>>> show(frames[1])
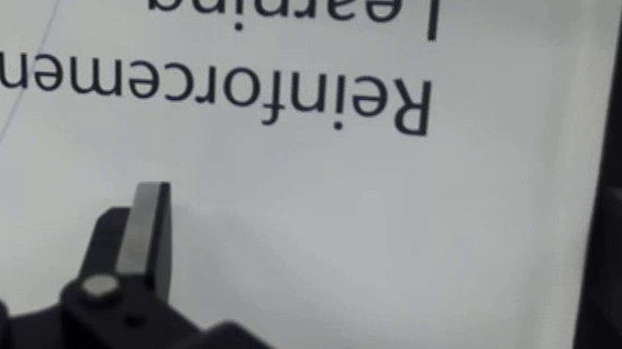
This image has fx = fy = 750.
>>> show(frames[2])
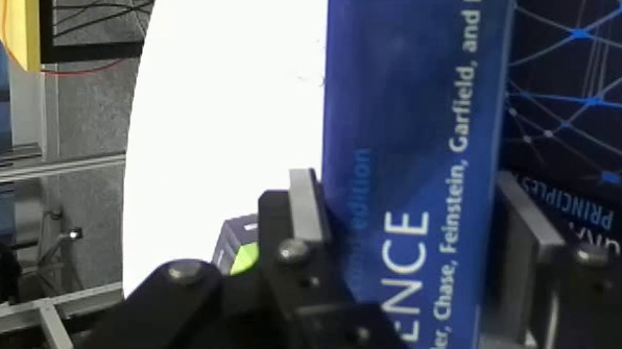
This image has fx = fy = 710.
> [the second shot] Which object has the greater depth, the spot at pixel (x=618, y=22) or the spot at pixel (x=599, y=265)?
The spot at pixel (x=618, y=22)
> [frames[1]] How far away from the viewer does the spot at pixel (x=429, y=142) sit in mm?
184 mm
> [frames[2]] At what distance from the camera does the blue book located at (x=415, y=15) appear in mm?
133 mm
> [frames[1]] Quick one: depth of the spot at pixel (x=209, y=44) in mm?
183 mm
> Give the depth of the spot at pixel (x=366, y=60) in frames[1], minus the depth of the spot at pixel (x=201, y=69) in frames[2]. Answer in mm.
-438 mm
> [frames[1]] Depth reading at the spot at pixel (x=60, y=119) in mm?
195 mm
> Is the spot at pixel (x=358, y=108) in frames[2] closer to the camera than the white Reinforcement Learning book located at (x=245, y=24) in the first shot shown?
Yep
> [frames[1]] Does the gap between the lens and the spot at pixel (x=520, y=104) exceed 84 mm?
Yep
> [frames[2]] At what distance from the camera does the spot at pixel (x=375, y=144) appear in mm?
141 mm
